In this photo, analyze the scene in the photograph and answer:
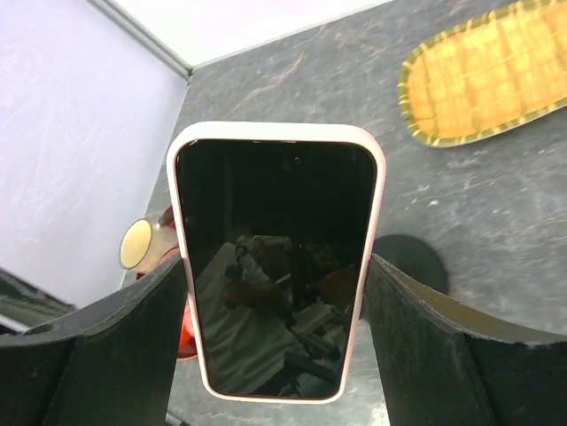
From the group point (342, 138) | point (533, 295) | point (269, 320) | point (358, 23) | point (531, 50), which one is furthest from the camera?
point (358, 23)

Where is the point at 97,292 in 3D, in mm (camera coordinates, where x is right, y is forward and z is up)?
(-410, 761, -174)

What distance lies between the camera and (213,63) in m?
0.820

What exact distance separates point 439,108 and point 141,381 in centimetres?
45.0

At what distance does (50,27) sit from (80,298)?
0.550 meters

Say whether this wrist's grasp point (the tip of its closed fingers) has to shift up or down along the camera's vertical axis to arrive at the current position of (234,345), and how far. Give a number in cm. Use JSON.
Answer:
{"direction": "down", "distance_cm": 4.0}

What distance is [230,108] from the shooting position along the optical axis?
0.713 m

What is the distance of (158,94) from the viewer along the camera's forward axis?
86.5 centimetres

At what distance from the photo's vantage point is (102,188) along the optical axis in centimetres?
76.4

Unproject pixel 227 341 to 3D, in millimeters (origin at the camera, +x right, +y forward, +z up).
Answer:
(-25, 159, -59)

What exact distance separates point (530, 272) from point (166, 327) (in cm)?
35.4

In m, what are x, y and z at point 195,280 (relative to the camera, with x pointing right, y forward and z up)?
(-0.035, 0.142, -0.027)

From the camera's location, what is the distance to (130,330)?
3.44 inches

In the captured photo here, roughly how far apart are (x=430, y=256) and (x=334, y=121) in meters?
0.264

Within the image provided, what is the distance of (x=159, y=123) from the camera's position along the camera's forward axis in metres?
0.868

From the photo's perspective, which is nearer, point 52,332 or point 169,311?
point 52,332

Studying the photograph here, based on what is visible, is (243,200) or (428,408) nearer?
(428,408)

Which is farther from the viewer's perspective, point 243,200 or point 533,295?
point 533,295

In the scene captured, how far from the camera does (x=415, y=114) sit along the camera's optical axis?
432 mm

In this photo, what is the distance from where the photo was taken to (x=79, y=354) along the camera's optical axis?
0.214 feet

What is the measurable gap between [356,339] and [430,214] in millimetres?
171

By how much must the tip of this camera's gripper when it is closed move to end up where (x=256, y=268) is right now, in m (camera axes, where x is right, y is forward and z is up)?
(-0.008, -0.009, -0.001)

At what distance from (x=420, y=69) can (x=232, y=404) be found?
0.516m

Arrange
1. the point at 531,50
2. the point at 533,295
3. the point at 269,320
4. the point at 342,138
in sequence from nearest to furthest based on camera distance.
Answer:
the point at 342,138
the point at 269,320
the point at 533,295
the point at 531,50

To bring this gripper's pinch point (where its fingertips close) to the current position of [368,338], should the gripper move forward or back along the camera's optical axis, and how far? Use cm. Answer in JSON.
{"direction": "forward", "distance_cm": 25.0}

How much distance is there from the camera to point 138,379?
92 millimetres

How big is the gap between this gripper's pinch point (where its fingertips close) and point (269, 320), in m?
0.027
